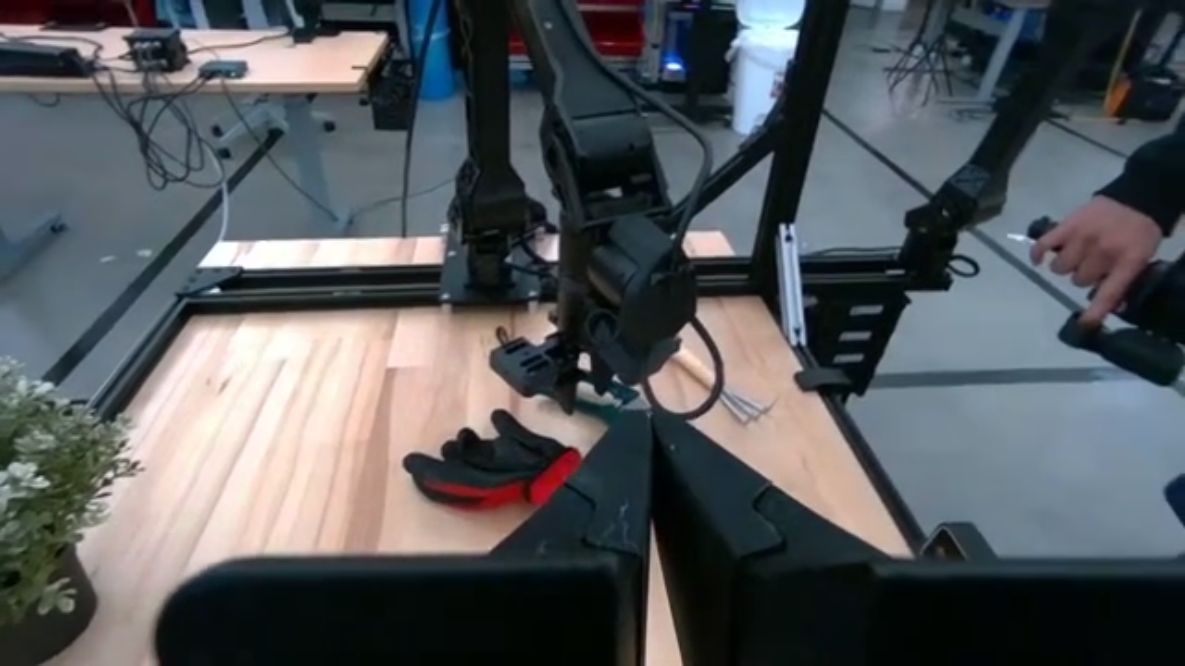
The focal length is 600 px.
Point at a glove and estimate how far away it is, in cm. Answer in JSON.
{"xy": [511, 468], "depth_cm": 49.9}
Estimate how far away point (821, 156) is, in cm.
376.4
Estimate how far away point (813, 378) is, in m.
0.673
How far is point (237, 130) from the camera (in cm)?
330.8
